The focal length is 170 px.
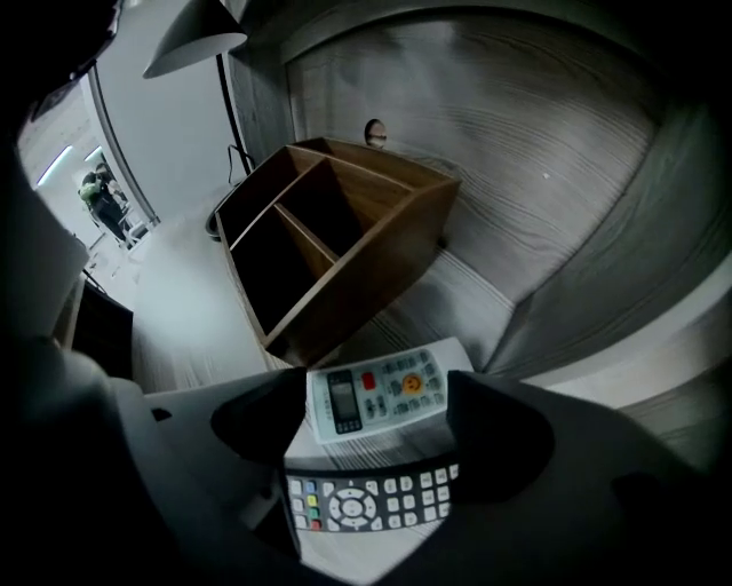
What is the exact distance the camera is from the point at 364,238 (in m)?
0.08

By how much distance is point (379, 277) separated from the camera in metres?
0.11

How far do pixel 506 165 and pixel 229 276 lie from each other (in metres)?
0.36

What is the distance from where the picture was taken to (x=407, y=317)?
16.7cm

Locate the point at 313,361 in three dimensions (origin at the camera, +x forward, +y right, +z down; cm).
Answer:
(13.3, -4.7, 6.0)

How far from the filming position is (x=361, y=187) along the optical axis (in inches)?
4.51

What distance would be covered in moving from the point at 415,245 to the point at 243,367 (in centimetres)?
19.8

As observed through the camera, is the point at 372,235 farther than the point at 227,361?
No

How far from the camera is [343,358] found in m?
0.14

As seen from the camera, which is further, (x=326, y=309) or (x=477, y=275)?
(x=477, y=275)

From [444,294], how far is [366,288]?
0.11m

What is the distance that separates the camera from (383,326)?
0.16 metres

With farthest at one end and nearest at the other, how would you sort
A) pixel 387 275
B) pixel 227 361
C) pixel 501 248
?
pixel 501 248 → pixel 227 361 → pixel 387 275

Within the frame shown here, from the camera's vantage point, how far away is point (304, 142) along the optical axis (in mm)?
157

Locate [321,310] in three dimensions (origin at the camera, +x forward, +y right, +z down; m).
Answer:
(0.090, -0.026, 0.012)

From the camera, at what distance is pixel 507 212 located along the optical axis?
0.465 ft

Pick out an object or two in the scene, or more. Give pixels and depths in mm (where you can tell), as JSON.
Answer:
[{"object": "table", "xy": [458, 299], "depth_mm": 179}, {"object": "white remote", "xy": [383, 388]}]

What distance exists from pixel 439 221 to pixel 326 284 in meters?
0.10
